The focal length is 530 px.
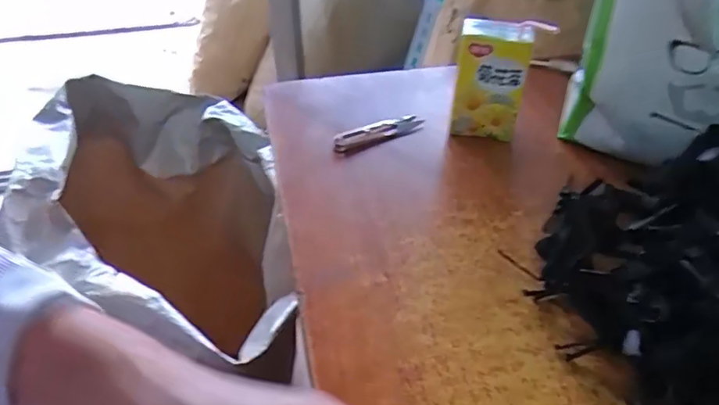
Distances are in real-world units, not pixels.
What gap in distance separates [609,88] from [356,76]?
27.3cm

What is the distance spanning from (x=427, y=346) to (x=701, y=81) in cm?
28.8

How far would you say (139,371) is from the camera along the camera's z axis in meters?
0.236

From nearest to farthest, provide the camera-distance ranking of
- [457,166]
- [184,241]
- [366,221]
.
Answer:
[366,221] → [457,166] → [184,241]

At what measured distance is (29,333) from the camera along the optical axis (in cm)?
25.0

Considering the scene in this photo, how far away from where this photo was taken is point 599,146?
508 millimetres

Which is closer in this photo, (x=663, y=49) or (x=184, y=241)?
(x=663, y=49)

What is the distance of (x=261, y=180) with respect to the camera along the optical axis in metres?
0.607

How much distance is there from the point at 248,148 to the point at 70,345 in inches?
14.52

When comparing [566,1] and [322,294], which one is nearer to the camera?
[322,294]

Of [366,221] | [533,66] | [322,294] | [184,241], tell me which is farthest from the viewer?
[184,241]

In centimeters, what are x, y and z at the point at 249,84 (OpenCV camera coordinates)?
(-32.9, -35.5, 159.1)

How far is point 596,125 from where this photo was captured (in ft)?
1.615

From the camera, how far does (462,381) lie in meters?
0.345

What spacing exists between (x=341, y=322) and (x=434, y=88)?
333 mm

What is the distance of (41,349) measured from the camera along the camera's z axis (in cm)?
24.7

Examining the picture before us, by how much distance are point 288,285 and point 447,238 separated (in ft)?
0.519

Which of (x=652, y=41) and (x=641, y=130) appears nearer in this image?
(x=652, y=41)

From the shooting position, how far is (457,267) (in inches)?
16.40

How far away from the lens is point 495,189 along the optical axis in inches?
19.38

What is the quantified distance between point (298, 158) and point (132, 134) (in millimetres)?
235

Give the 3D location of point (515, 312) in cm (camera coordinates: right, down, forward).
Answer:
(11.3, 8.0, 38.6)

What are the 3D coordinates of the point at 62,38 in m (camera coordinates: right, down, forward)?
(-1.169, -0.646, 2.091)
